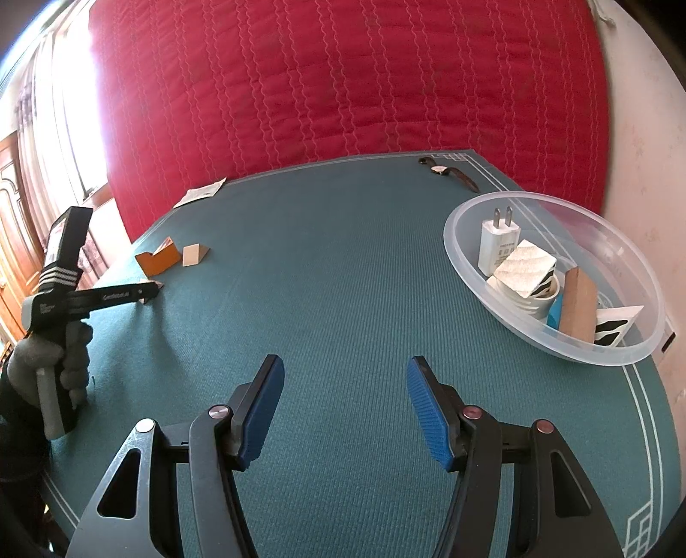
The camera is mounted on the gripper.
Can you tell how much farther the camera is from the spot at pixel (476, 85) than from the spot at pixel (367, 392) in centimetres? Return JSON.
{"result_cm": 26}

Depth of the spot at pixel (308, 489) from the viewer in centimetres? Return JSON.
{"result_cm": 11}

Compute the depth of the spot at pixel (342, 401) in camera coordinates. (Unit: centimetres) Return JSON.
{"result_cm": 15}

Please tell me the depth of the spot at pixel (495, 340) as seen from the camera. (Unit: centimetres) Return JSON.
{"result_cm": 15}

Quick one: depth of the spot at pixel (233, 271) in centimetres? Return JSON.
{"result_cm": 27}

